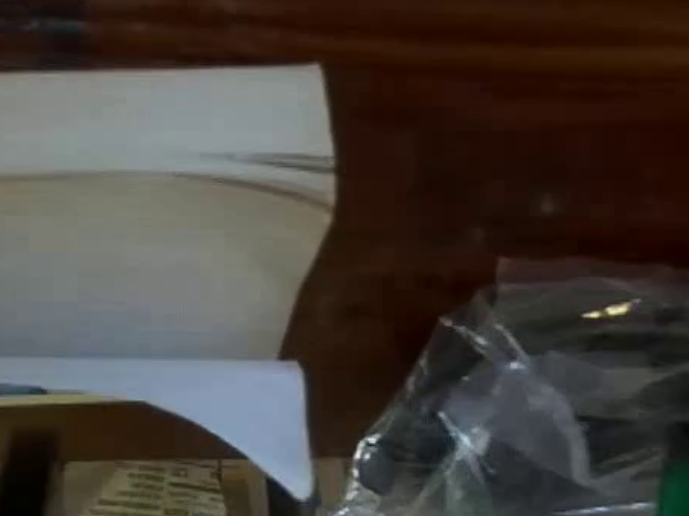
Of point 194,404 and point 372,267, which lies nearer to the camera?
Point 194,404
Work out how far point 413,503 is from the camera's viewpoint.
35.7 centimetres
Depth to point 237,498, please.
58.0 centimetres
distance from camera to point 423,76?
23.4 centimetres
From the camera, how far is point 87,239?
21.8 centimetres
